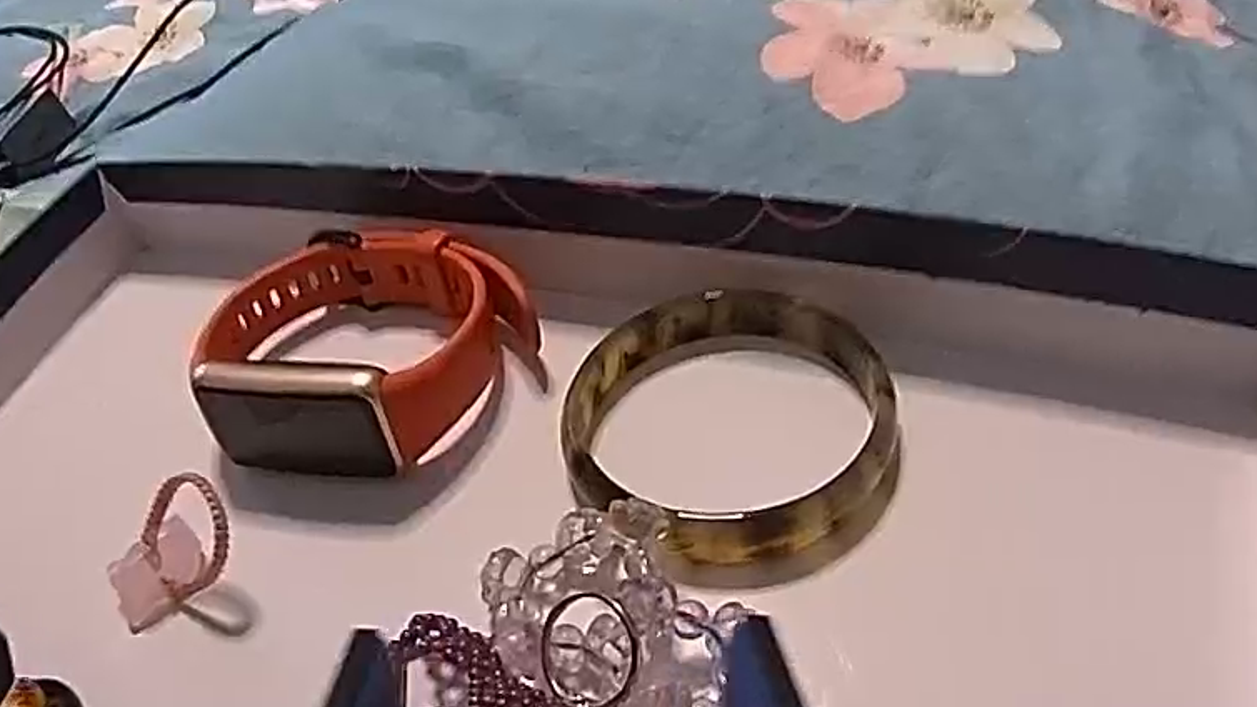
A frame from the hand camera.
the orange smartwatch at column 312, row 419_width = 6.7 centimetres
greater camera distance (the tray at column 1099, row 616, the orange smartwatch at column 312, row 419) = The orange smartwatch
